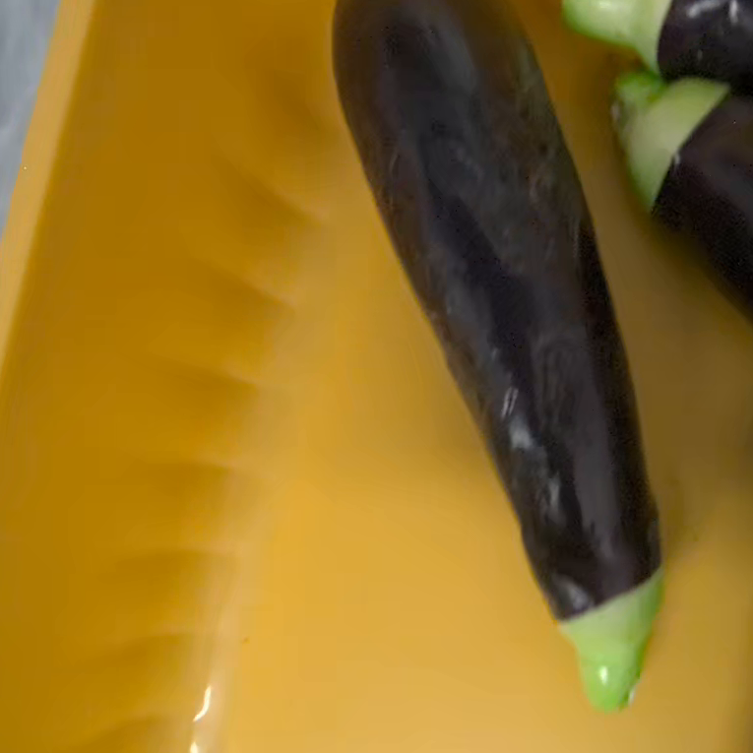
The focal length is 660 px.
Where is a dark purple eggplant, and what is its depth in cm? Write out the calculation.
Pixel: (470, 174)
Opposite edges: (441, 345), (606, 286)
Size in the image = sqrt((606 - 441)**2 + (345 - 286)**2) = 175 px
True size ~ 3.2 cm
Distance from the camera = focal length * true size / size in the image = 660 * 3.2 / 175 = 12.1 cm
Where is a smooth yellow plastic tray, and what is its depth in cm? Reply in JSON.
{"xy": [228, 580], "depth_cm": 17.3}
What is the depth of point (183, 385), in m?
0.15
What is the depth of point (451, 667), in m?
0.16
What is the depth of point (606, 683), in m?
0.13
